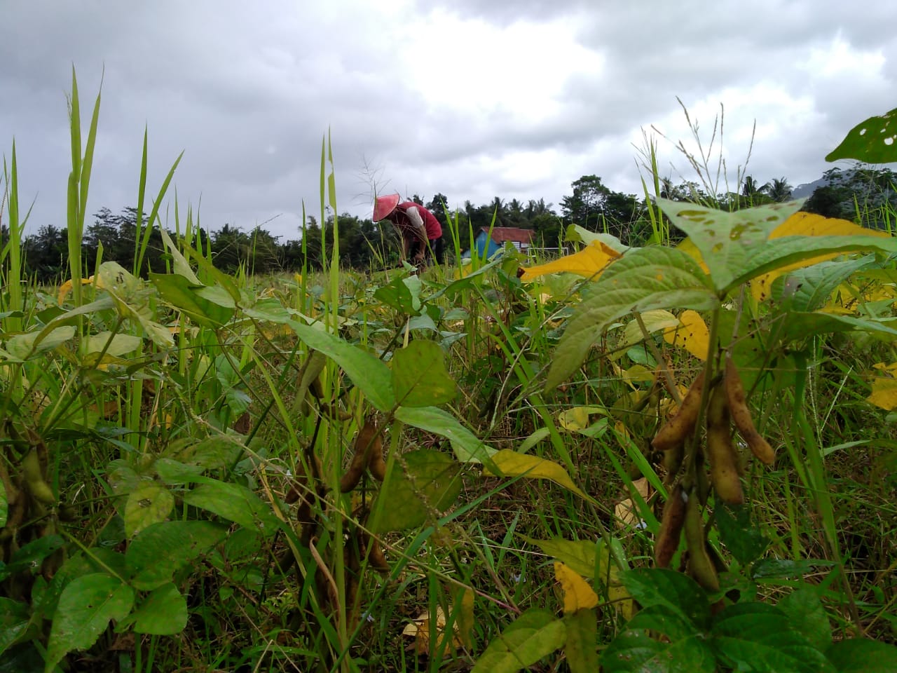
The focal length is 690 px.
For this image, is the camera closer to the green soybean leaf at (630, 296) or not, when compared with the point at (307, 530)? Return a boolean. True
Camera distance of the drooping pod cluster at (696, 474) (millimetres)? 436 millimetres.
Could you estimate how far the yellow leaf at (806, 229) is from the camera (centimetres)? 43.2 centimetres.
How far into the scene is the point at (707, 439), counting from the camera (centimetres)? 42.7 centimetres.
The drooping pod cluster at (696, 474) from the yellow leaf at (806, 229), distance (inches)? 6.6 inches.
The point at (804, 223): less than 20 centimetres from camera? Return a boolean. False
